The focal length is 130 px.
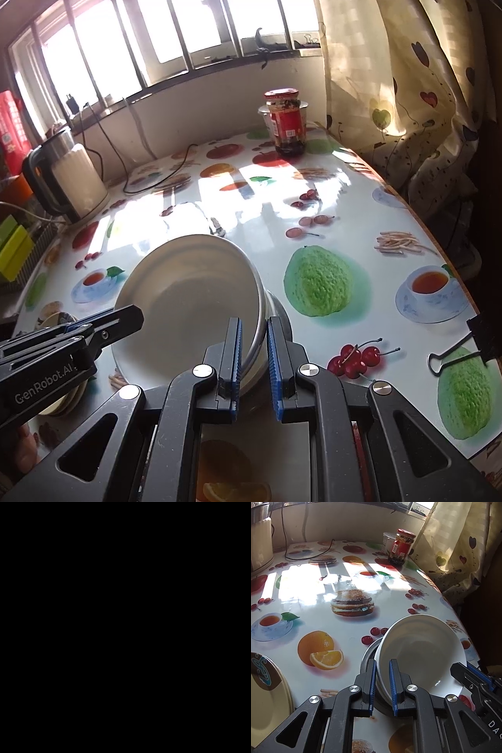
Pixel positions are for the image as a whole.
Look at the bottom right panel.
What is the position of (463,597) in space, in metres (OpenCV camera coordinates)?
(0.447, -0.158, 0.547)

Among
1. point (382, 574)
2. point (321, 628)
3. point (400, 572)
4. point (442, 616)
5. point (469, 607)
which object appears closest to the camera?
point (321, 628)

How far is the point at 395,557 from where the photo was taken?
16.16 inches

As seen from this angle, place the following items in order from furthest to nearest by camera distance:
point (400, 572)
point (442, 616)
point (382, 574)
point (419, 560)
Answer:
point (419, 560)
point (400, 572)
point (382, 574)
point (442, 616)

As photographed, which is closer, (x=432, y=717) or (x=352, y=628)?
(x=432, y=717)

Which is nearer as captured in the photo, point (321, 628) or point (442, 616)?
point (321, 628)

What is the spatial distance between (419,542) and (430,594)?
33.3cm

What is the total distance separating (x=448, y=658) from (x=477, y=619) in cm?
90.7

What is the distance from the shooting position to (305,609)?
232 mm

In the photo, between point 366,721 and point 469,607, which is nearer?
point 366,721

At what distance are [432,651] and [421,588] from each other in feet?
0.910

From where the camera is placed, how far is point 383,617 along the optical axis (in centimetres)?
27.0

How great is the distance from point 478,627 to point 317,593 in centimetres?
103.2

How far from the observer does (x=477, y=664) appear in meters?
0.258

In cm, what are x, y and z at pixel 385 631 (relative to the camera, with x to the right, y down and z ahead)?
(1.7, 0.8, 25.0)

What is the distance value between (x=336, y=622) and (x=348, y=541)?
46.3cm

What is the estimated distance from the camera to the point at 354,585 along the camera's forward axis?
30.8 centimetres

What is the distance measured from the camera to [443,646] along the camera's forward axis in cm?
15.3

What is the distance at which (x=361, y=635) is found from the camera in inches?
9.13

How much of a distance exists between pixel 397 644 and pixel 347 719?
4.34 inches

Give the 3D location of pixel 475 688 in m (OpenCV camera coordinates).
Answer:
(0.098, 0.060, 0.090)

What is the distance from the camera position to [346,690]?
0.075 metres

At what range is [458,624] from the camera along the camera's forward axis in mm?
326
